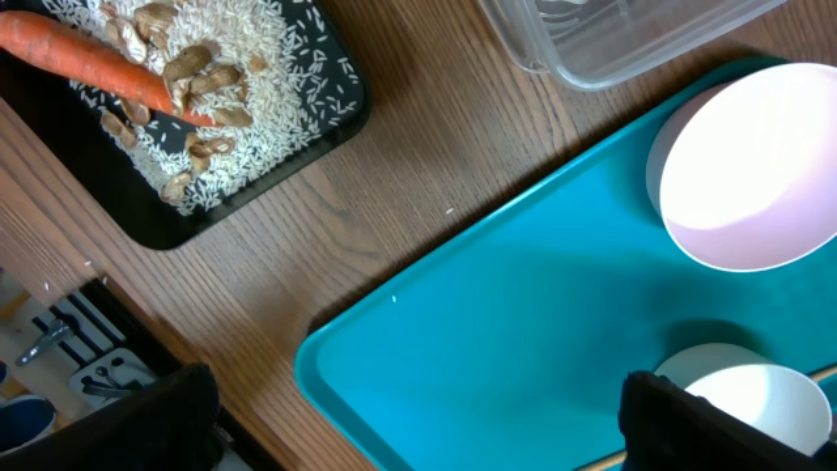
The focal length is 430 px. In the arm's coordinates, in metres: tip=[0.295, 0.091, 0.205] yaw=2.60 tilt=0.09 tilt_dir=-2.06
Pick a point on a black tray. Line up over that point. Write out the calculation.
Black tray: pixel (35, 92)
Spot straight below the gripper: (421, 174)
Gap right in the image ≈ -0.250 m
Gap up in the image ≈ 0.053 m
Image right, in the arm's axes = (cos(yaw), sin(yaw)) = (cos(2.60), sin(2.60)) = (-0.857, 0.516)
Image up, in the arm's axes = (-sin(yaw), cos(yaw)) = (-0.516, -0.857)
Move = gap right * image right + gap up * image up = -0.250 * (-0.857, 0.516) + 0.053 * (-0.516, -0.857) = (0.187, -0.174) m
Target = tip + move = (0.295, 0.091) + (0.187, -0.174) = (0.482, -0.083) m
Distance to move = sqrt(0.187^2 + (-0.174)^2) = 0.255 m
Lined up already (within 0.02 m)? 0.255 >= 0.02, so no
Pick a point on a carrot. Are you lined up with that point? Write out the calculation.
Carrot: pixel (42, 41)
Spot straight below the gripper: (421, 174)
Gap right in the image ≈ -0.220 m
Gap up in the image ≈ 0.081 m
Image right, in the arm's axes = (cos(yaw), sin(yaw)) = (cos(2.60), sin(2.60)) = (-0.857, 0.516)
Image up, in the arm's axes = (-sin(yaw), cos(yaw)) = (-0.516, -0.857)
Move = gap right * image right + gap up * image up = -0.220 * (-0.857, 0.516) + 0.081 * (-0.516, -0.857) = (0.147, -0.183) m
Target = tip + move = (0.295, 0.091) + (0.147, -0.183) = (0.442, -0.092) m
Distance to move = sqrt(0.147^2 + (-0.183)^2) = 0.235 m
Lined up (within 0.02 m)? 0.235 >= 0.02, so no
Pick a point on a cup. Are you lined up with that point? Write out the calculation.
Cup: pixel (756, 390)
Spot straight below the gripper: (421, 174)
Gap right in the image ≈ 0.280 m
Gap up in the image ≈ -0.174 m
Image right, in the arm's axes = (cos(yaw), sin(yaw)) = (cos(2.60), sin(2.60)) = (-0.857, 0.516)
Image up, in the arm's axes = (-sin(yaw), cos(yaw)) = (-0.516, -0.857)
Move = gap right * image right + gap up * image up = 0.280 * (-0.857, 0.516) + (-0.174) * (-0.516, -0.857) = (-0.150, 0.294) m
Target = tip + move = (0.295, 0.091) + (-0.150, 0.294) = (0.145, 0.385) m
Distance to move = sqrt((-0.150)^2 + 0.294^2) = 0.330 m
Lined up (within 0.02 m)? 0.330 >= 0.02, so no
